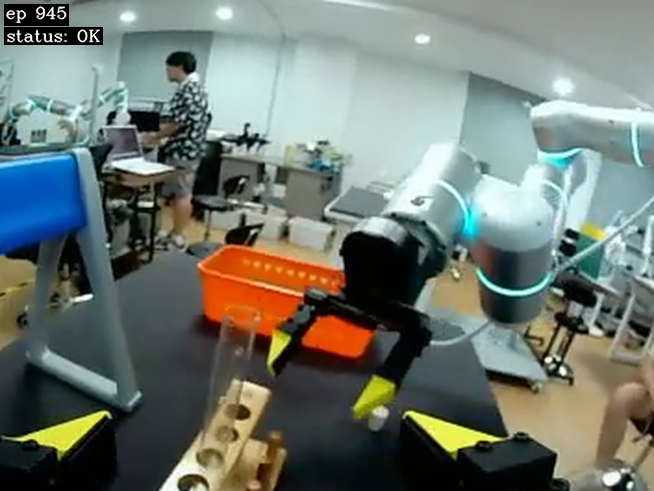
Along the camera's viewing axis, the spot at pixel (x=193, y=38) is 512.9cm out.
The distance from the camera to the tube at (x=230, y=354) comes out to 21.0cm.
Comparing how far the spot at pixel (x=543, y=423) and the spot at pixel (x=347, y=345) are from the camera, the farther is the spot at pixel (x=543, y=423).
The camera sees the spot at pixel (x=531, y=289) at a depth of 43.6cm.
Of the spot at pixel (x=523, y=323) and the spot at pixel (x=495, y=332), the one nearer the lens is the spot at pixel (x=523, y=323).
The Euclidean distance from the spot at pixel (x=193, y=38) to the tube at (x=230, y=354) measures 617.3cm.
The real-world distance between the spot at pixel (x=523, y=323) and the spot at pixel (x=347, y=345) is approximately 26.7cm.
